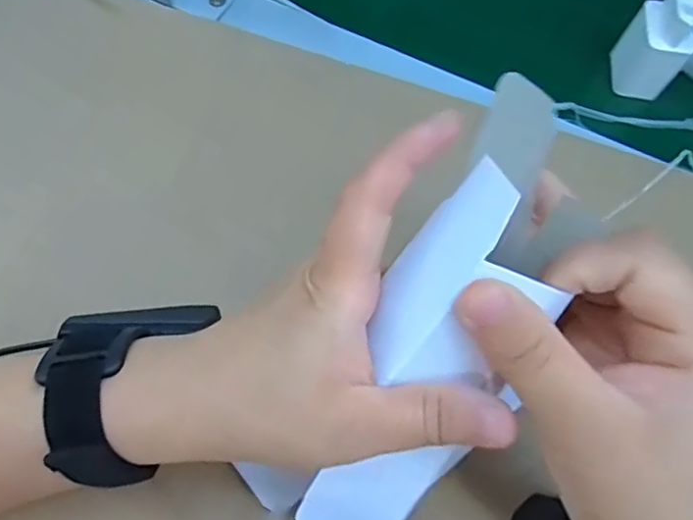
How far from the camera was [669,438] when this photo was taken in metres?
0.174

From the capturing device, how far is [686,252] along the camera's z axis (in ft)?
1.125

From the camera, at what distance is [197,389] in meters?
0.198

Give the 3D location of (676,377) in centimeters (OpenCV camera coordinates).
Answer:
(8.9, 3.2, 17.8)

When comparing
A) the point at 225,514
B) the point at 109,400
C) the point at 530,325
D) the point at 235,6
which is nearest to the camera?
the point at 530,325

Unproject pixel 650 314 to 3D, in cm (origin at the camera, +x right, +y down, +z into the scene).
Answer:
(8.4, 1.5, 18.0)

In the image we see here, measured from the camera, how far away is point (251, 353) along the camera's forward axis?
0.198 metres

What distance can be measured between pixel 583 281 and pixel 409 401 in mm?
64

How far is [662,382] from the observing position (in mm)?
179

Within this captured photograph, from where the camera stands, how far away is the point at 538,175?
0.739ft

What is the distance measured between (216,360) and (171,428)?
0.027m

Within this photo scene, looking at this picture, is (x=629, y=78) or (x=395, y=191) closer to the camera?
(x=395, y=191)

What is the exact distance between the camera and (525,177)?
0.220 metres

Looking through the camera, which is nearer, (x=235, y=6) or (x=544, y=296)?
(x=544, y=296)

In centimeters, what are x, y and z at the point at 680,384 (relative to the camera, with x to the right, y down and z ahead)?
(9.0, 3.3, 17.7)

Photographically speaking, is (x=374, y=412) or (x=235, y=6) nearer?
(x=374, y=412)

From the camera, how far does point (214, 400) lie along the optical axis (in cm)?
19.4

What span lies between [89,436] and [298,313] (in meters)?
0.084

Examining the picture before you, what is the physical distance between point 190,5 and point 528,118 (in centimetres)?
27.4

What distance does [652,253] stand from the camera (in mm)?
177

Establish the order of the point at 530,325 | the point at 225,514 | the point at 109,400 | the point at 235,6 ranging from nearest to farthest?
1. the point at 530,325
2. the point at 109,400
3. the point at 225,514
4. the point at 235,6

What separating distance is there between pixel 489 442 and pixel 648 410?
0.044 metres

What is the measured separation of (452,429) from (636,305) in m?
0.065
